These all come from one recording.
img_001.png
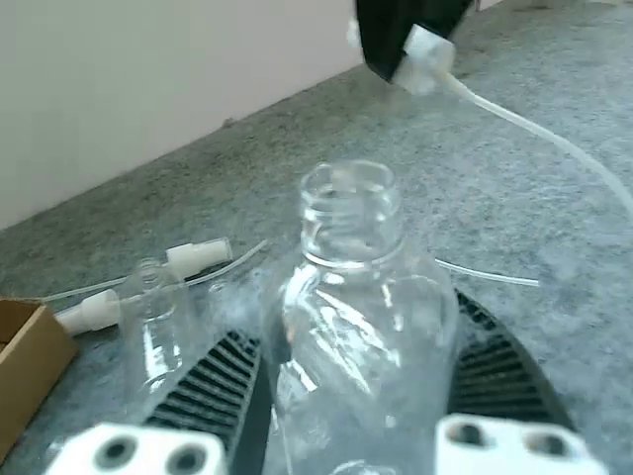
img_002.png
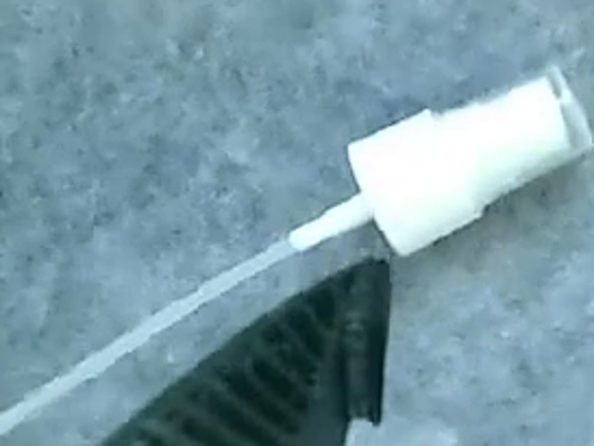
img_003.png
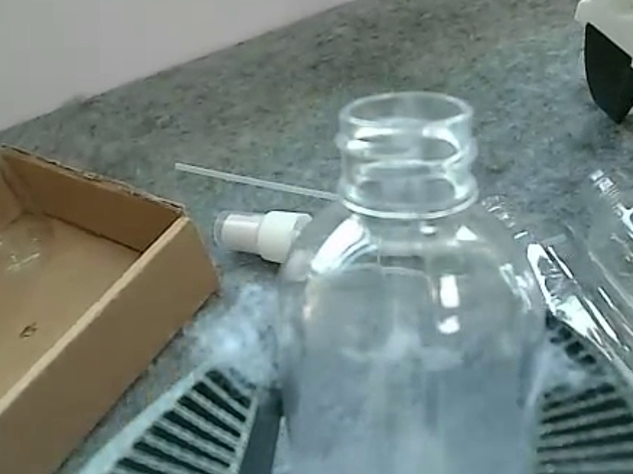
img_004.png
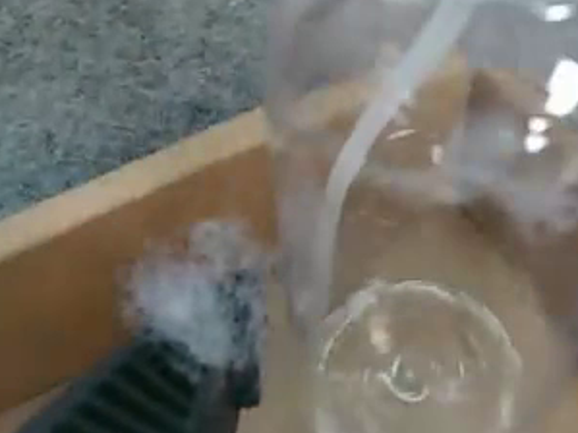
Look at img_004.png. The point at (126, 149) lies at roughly 17.6 centimetres from the camera.
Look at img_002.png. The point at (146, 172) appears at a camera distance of 20.8 centimetres.
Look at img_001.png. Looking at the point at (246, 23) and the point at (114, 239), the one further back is the point at (246, 23).
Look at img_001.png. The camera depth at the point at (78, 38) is 37.4 centimetres.
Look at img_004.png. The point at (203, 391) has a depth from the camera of 10.7 centimetres.
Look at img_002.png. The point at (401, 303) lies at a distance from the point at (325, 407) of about 9.4 centimetres.
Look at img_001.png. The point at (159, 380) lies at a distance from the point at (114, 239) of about 15.6 centimetres.
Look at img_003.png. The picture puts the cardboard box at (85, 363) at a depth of 23.1 centimetres.
